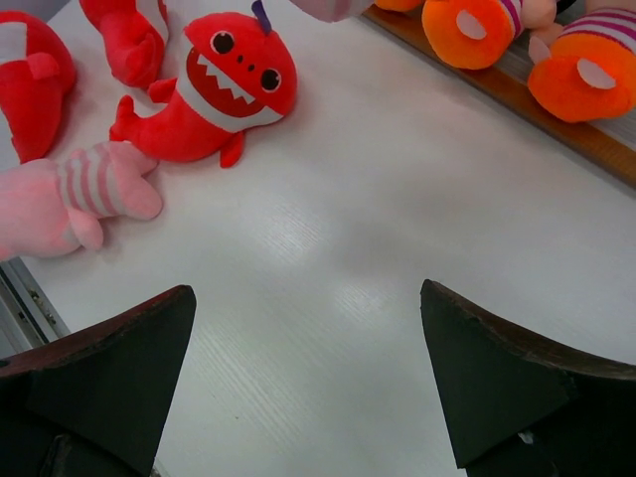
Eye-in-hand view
Q: To make the red shark seen at (235, 84) bump the orange-footed striped doll seen at (581, 79) by a sideways shove, should the shove go rightward or leftward, as the camera sees it?
A: rightward
Q: When passing the red shark seen at (235, 84) over to the pink striped toy seen at (54, 204), does the object travel rightward in the photo?
A: no
Q: If the gripper shifted slightly right, as seen from its camera, would its distance to the pink striped toy seen at (54, 204) become larger or smaller?
A: larger
Q: If the screen darkens row by row starting at the top, which of the pink striped toy seen at (54, 204) or the red shark seen at (235, 84) goes dark first?
A: the red shark
Q: If an object sitting exactly at the photo's centre swapped places with the orange-footed striped doll seen at (581, 79), which way would that object move, right or left?
A: right
